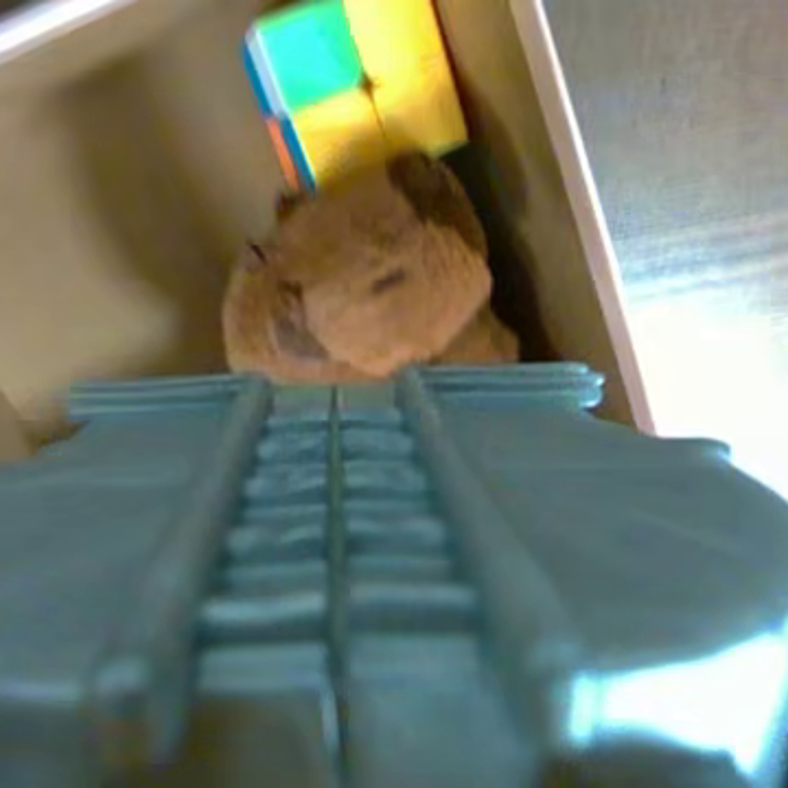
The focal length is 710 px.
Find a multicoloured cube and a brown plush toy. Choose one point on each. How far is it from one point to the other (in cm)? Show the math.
Multicoloured cube: pixel (346, 55), depth ≈ 20.2 cm
Brown plush toy: pixel (357, 296), depth ≈ 19.5 cm
Difference in the image plane ≈ 7.0 cm
Depth difference = 20.2 − 19.5 = 0.7 cm
Distance = √(difference in the image plane² + depth difference²) = √(7.0² + 0.7²) = 7.0 cm
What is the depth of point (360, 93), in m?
0.21
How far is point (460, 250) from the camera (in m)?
0.20
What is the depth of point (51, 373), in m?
0.26
